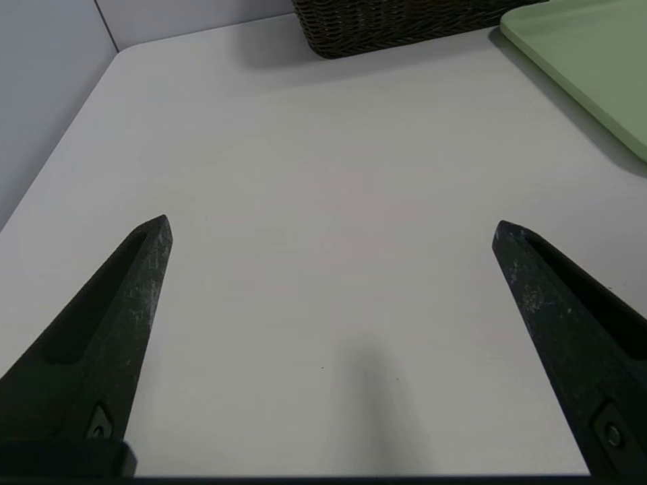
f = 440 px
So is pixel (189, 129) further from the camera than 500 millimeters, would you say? No
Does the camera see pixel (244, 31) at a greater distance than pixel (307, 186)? Yes
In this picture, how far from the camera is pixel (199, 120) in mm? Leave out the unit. 387
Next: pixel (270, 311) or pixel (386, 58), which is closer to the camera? pixel (270, 311)
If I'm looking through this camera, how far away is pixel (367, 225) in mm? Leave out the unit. 259
